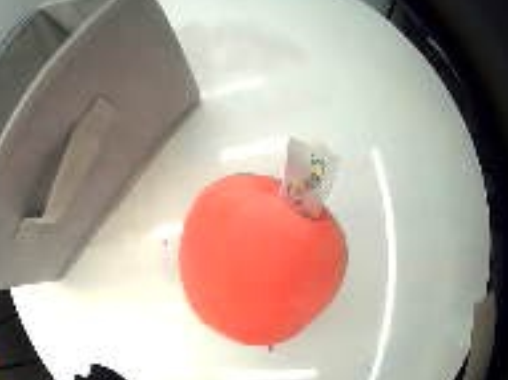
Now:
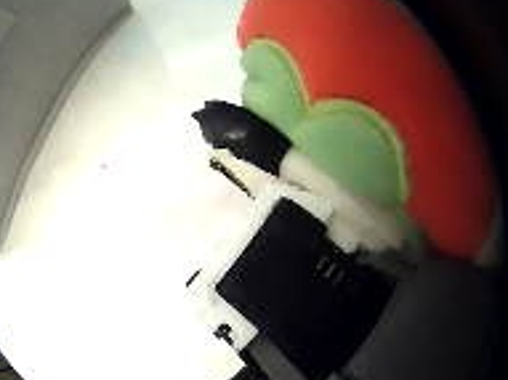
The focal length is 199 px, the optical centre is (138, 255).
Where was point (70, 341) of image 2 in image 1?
[114, 359]
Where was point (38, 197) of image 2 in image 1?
[106, 249]
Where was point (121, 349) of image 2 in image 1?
[155, 370]
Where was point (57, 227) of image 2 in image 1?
[120, 276]
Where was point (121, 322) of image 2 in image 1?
[160, 351]
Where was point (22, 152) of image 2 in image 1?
[97, 213]
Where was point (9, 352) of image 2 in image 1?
[48, 359]
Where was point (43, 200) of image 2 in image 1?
[111, 253]
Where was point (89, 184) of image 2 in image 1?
[151, 252]
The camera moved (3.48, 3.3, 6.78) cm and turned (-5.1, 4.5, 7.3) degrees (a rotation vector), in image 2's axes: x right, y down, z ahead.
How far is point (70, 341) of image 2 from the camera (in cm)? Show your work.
In image 1: (114, 359)
Lens distortion: too large to triangulate
Depth ≈ 19.1 cm
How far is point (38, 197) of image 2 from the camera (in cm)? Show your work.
In image 1: (106, 249)
Lens distortion: too large to triangulate
Depth ≈ 17.7 cm
